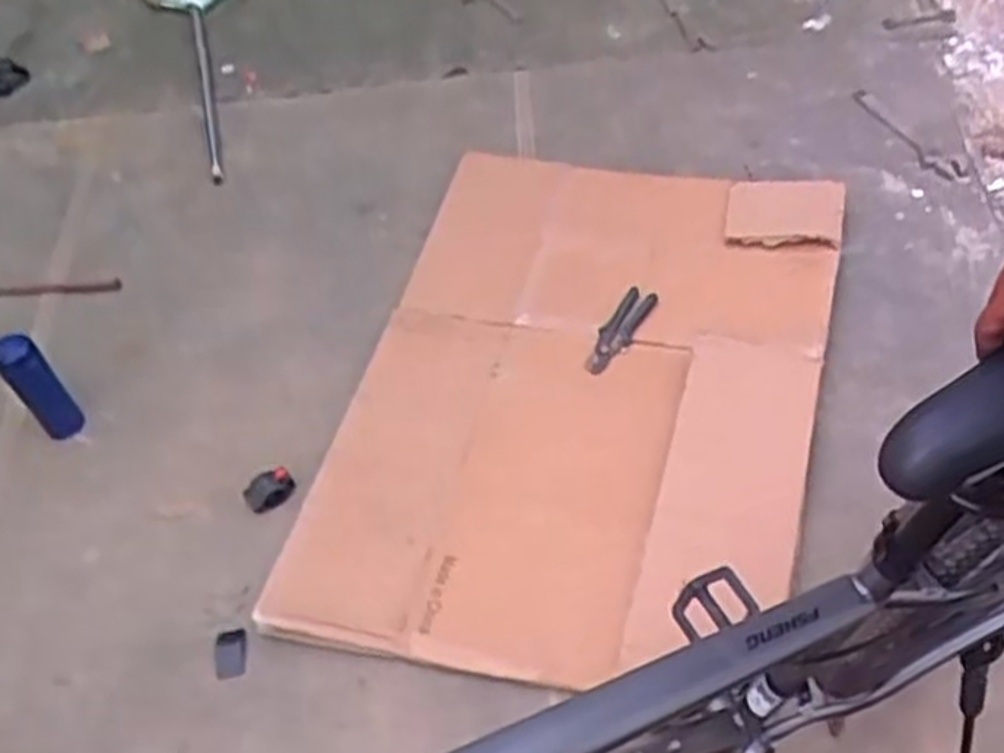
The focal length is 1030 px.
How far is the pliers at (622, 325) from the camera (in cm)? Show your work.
Opposite edges: (651, 292), (591, 373)
Real span across the view ≈ 16.1 cm
Span in pixels = √((651 − 591)² + (373 − 292)²) = 101 px
Distance = focal length × real span / span in pixels = 1030 × 16.1 / 101 = 164.2 cm
